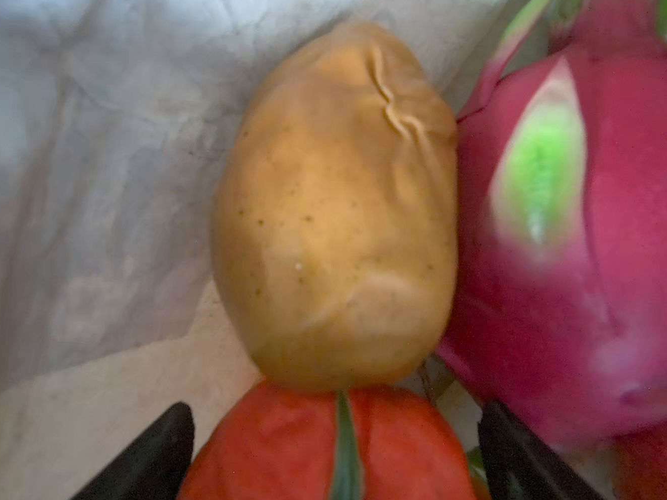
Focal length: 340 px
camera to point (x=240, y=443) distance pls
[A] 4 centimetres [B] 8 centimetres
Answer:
[B]
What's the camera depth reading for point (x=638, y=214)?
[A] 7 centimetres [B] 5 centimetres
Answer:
[A]
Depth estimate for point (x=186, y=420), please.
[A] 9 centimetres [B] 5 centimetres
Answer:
[A]
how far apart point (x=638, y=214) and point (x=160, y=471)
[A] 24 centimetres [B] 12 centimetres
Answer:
[B]
